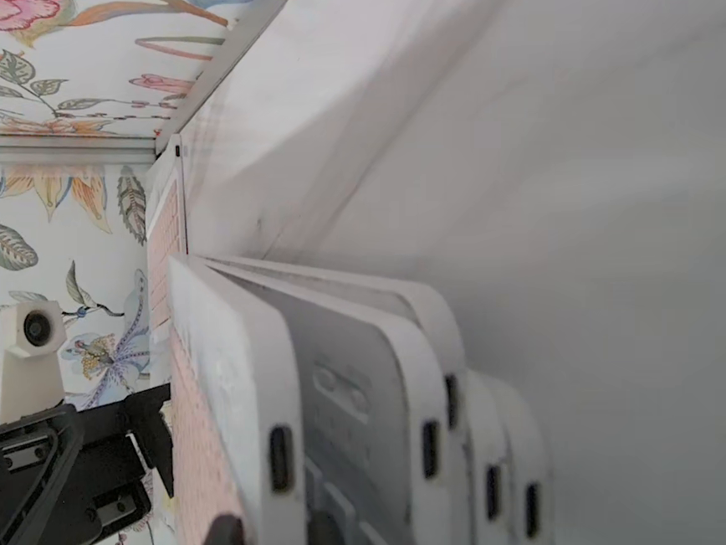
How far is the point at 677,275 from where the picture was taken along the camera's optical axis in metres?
0.081

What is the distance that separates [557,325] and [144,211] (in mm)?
739

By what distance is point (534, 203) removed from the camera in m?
0.102

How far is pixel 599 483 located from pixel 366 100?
3.95 inches

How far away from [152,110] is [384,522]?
1.831 feet

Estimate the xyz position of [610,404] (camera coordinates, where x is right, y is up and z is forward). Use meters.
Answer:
(0.035, -0.018, 0.092)

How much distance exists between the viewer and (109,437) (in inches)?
12.80

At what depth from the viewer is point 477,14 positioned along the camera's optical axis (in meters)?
0.112

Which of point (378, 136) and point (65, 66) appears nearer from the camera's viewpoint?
point (378, 136)

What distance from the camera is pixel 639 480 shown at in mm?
89

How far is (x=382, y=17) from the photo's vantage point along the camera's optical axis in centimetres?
14.4

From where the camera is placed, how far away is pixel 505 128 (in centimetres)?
10.7

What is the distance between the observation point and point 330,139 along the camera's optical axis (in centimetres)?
17.5

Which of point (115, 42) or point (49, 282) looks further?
point (49, 282)

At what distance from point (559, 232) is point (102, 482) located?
0.303 meters

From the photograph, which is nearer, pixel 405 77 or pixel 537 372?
pixel 537 372

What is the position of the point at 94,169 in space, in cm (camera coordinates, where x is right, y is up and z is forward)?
(-37.2, 13.3, 71.4)

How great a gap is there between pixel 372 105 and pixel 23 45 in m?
0.351

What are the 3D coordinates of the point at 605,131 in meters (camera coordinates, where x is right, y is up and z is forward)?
(0.035, 0.020, 0.089)

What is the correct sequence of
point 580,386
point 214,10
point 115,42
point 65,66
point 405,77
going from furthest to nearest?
point 65,66
point 115,42
point 214,10
point 405,77
point 580,386

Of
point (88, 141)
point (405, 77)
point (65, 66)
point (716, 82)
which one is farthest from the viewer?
point (88, 141)

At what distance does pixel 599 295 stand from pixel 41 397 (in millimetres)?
338

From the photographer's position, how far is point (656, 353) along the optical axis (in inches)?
3.34
